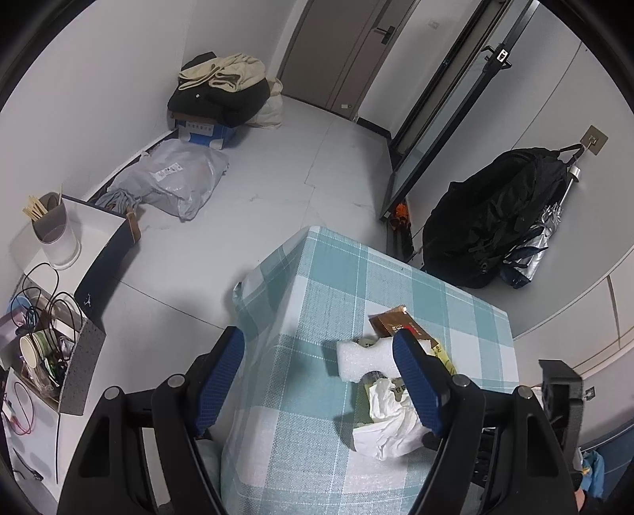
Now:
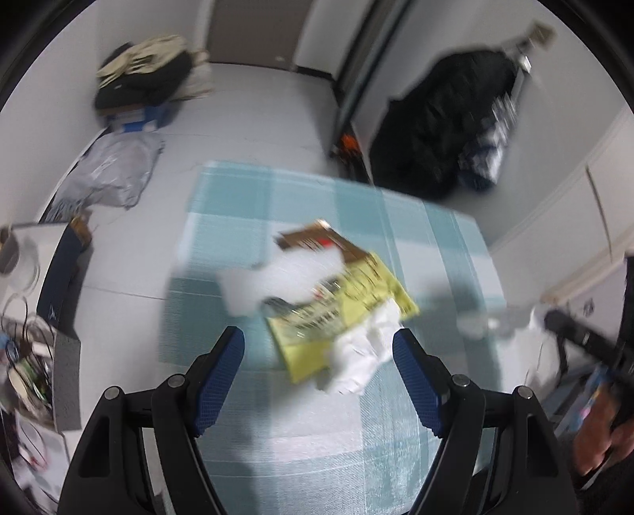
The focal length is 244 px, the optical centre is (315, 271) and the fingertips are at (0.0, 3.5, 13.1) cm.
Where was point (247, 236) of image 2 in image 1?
[345, 309]
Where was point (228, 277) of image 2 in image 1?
[344, 349]
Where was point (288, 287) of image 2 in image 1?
[391, 366]
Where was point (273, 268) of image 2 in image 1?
[382, 350]
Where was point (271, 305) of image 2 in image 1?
[368, 375]
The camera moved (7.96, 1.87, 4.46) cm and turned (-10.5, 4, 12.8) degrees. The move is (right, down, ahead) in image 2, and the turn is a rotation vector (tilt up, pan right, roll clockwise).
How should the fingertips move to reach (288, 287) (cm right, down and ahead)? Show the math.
Match in image 1: (391, 366)
Lens distortion: too large to triangulate
Depth ≈ 16.1 cm
Right of the camera = (x - centre x) · depth / focal length = (288 - 315) · 16.1 / 244 = -1.8 cm
Down from the camera = (y - centre y) · depth / focal length = (287 - 271) · 16.1 / 244 = 1.1 cm
Offset = (right, down, depth) - fingertips = (-1.8, 1.1, 16.1) - (0.0, 3.5, 13.1) = (-1.8, -2.4, 3.0) cm
Would the fingertips close on that exact spot? no
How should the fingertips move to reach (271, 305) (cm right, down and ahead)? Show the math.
Match in image 1: (368, 375)
Lens distortion: too large to triangulate
Depth ≈ 18.1 cm
Right of the camera = (x - centre x) · depth / focal length = (271 - 315) · 18.1 / 244 = -3.3 cm
Down from the camera = (y - centre y) · depth / focal length = (305 - 271) · 18.1 / 244 = 2.5 cm
Offset = (right, down, depth) - fingertips = (-3.3, 2.5, 18.1) - (0.0, 3.5, 13.1) = (-3.3, -1.0, 5.0) cm
Would the fingertips close on that exact spot? no
